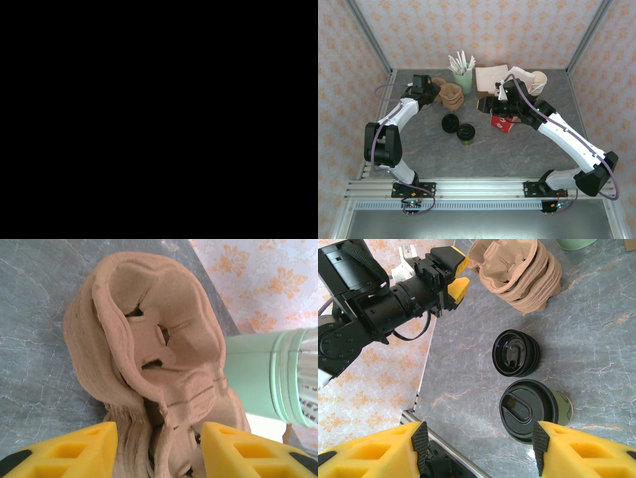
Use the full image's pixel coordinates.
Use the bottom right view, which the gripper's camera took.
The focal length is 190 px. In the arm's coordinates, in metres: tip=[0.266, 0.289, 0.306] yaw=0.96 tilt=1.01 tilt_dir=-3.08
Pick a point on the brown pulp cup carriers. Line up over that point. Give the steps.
Brown pulp cup carriers: at (521, 272)
Going straight down, the gripper lands at: (612, 416)
Error right in the picture ~ -0.059 m
Error up in the picture ~ 0.210 m
Picture right, in the arm's axes = (cos(yaw), sin(yaw)) = (cos(0.96), sin(0.96)) = (0.574, 0.819)
Picture up, in the arm's axes = (-sin(yaw), cos(yaw)) = (-0.819, 0.574)
Move = error right * picture right + error up * picture up = -0.059 * (0.574, 0.819) + 0.210 * (-0.819, 0.574) = (-0.206, 0.072) m
Target = tip + move = (0.266, 0.289) + (-0.206, 0.072) = (0.060, 0.361) m
Length of the move = sqrt((-0.206)**2 + 0.072**2) = 0.218 m
Lined up before the move (within 0.02 m)? 0.218 >= 0.02, so no
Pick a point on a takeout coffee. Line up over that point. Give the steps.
Takeout coffee: at (529, 410)
Going straight down, the gripper lands at: (612, 416)
Error right in the picture ~ -0.070 m
Error up in the picture ~ 0.008 m
Picture right, in the arm's axes = (cos(yaw), sin(yaw)) = (cos(0.96), sin(0.96)) = (0.574, 0.819)
Picture up, in the arm's axes = (-sin(yaw), cos(yaw)) = (-0.819, 0.574)
Move = error right * picture right + error up * picture up = -0.070 * (0.574, 0.819) + 0.008 * (-0.819, 0.574) = (-0.047, -0.053) m
Target = tip + move = (0.266, 0.289) + (-0.047, -0.053) = (0.219, 0.236) m
Length of the move = sqrt((-0.047)**2 + (-0.053)**2) = 0.071 m
Lined up before the move (within 0.02 m)? 0.071 >= 0.02, so no
